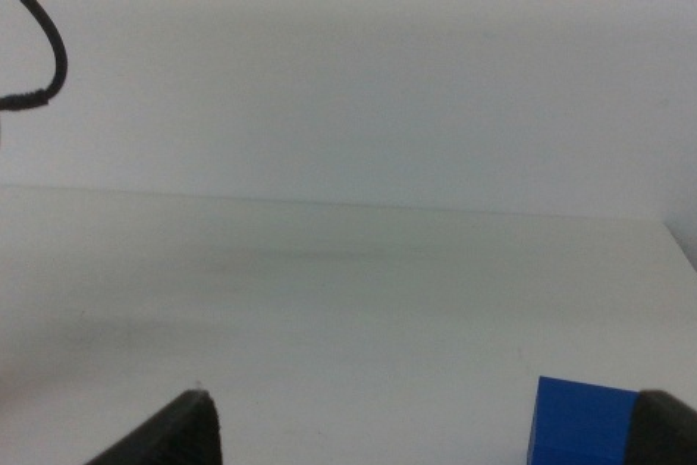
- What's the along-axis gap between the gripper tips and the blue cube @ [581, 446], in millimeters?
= 136
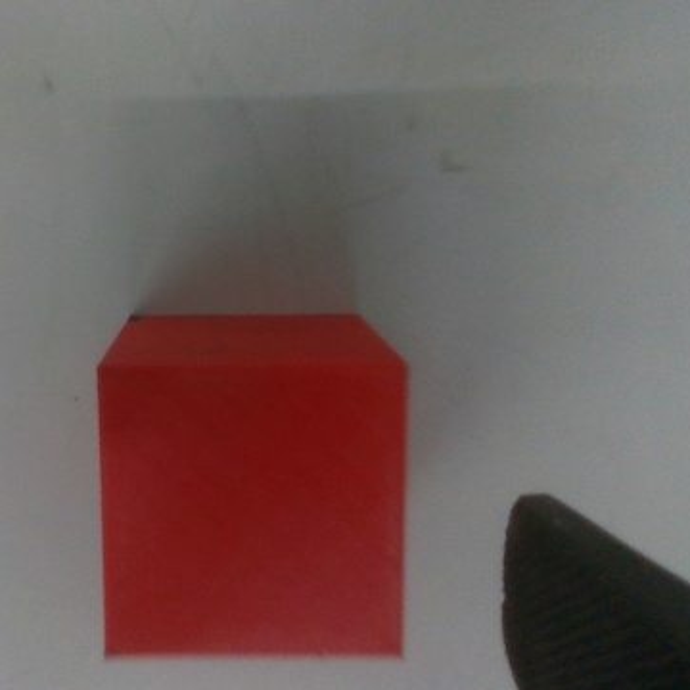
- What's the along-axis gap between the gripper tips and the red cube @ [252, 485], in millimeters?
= 9
